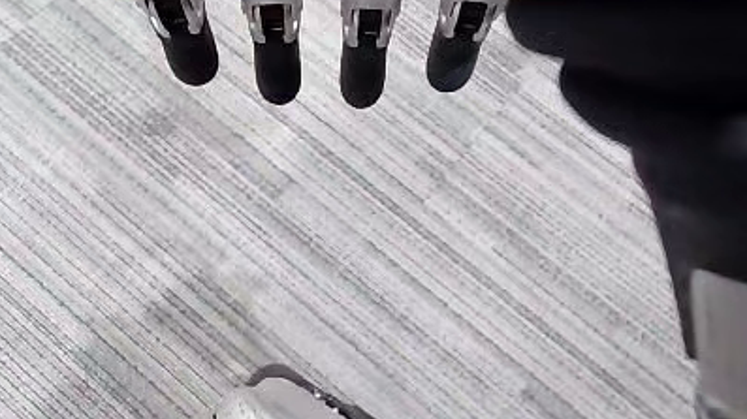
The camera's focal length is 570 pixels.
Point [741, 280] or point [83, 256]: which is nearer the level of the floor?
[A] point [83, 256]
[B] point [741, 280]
[A]

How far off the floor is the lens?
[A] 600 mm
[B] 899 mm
[A]

